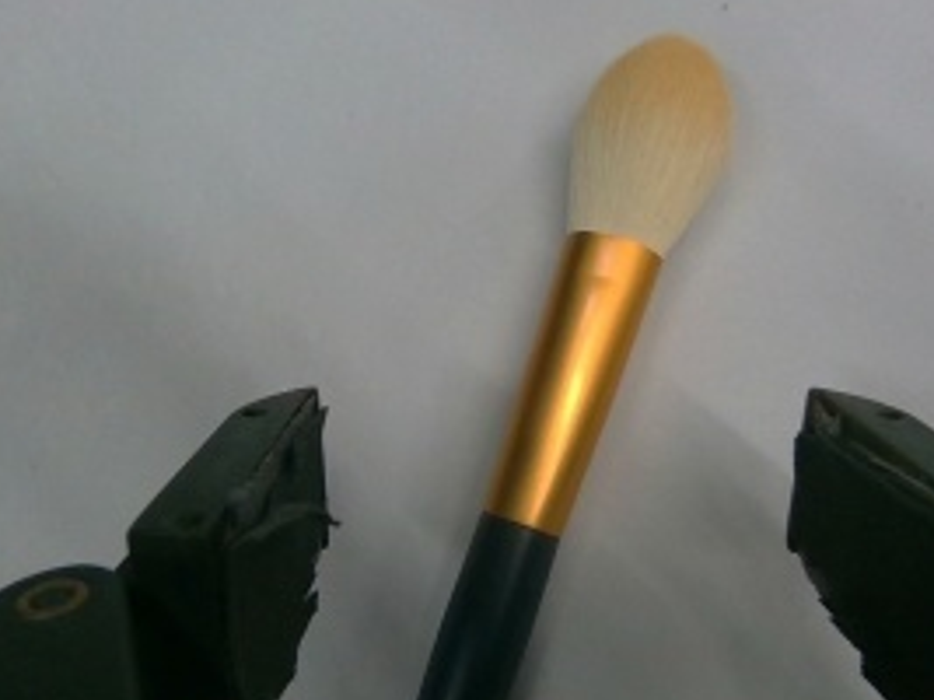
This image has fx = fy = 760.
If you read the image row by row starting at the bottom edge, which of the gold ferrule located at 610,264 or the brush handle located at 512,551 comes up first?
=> The brush handle.
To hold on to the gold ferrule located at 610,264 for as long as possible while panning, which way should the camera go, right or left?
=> Right.
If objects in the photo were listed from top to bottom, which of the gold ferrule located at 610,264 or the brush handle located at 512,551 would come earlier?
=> The gold ferrule.
